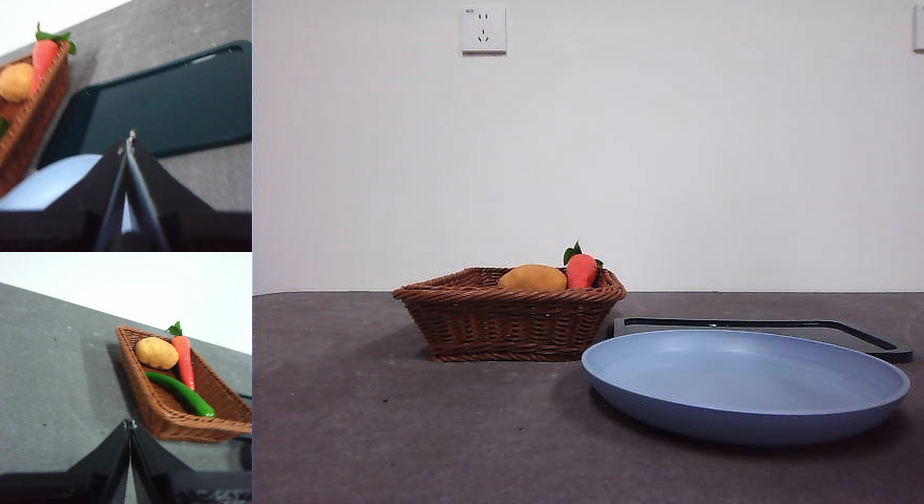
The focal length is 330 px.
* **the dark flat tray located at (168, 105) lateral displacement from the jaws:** Right: 1.9 inches
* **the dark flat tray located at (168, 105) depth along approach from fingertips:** 8.9 inches
